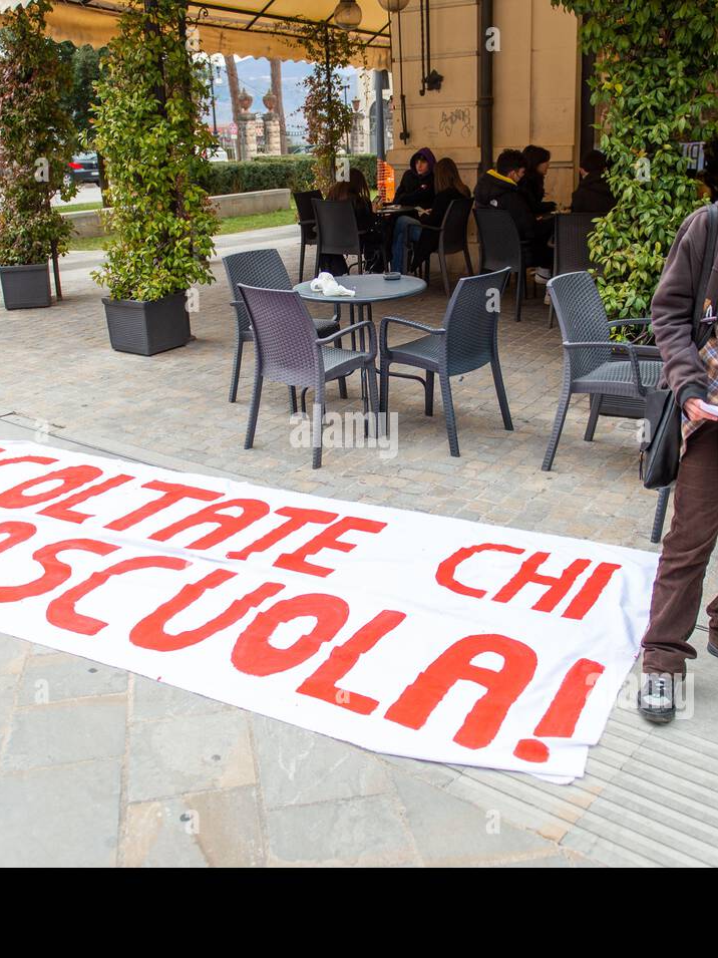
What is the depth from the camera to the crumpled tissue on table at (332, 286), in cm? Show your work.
Edges: (313, 279), (355, 295)
Real size across the line of sight ≈ 27.8 cm
Size in the image = √((355 - 313)² + (295 - 279)²) = 45 px
Focal length ≈ 1000 px
Depth = focal length · real size / size in the image = 1000 · 27.8 / 45 = 617.8 cm
